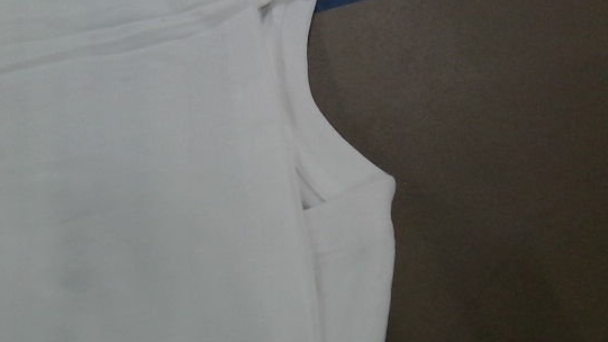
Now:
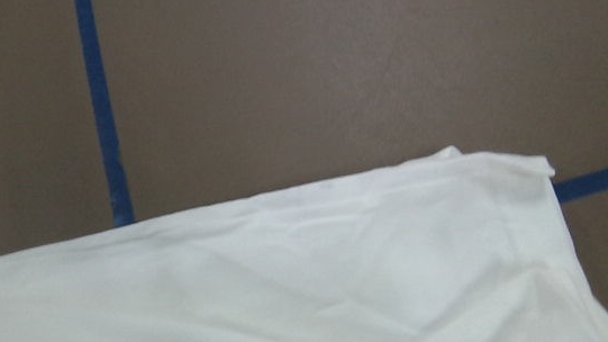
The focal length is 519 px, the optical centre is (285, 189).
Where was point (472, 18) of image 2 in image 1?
out of view
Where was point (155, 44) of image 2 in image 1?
out of view
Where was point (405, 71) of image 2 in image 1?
out of view
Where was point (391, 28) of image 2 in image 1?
out of view
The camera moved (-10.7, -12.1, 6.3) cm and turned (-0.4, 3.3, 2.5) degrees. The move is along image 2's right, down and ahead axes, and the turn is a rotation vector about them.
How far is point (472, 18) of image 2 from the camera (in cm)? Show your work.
In image 1: out of view, so can't triangulate
Depth by eye ≈ 28.0 cm
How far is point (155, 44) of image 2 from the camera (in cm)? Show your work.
In image 1: out of view, so can't triangulate
Depth by eye ≈ 29.5 cm
